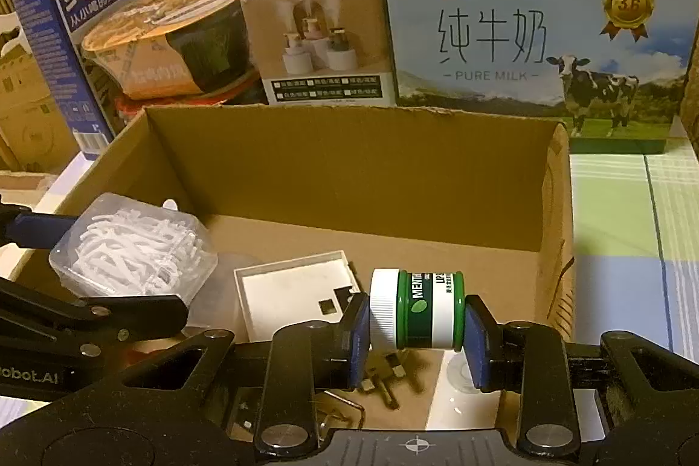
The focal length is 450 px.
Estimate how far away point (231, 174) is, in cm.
36.2
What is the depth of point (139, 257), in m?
0.178
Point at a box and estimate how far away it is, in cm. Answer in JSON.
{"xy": [576, 28], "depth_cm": 34.2}
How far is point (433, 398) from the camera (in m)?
0.272
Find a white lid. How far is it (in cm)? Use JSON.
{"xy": [385, 279], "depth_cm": 14.0}
